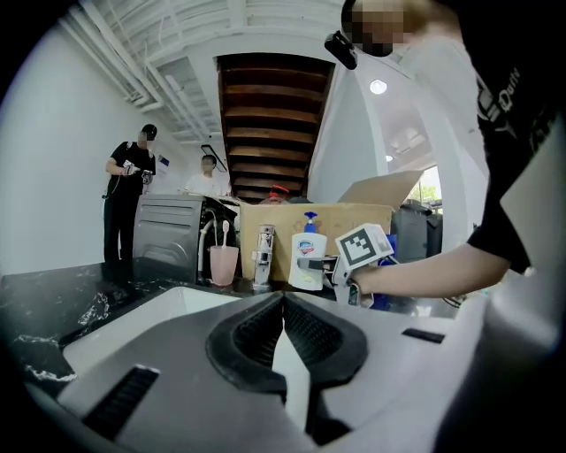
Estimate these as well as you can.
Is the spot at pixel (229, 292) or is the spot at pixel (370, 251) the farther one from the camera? the spot at pixel (229, 292)
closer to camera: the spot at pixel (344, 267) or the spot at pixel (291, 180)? the spot at pixel (344, 267)
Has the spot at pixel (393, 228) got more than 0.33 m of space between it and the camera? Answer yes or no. yes
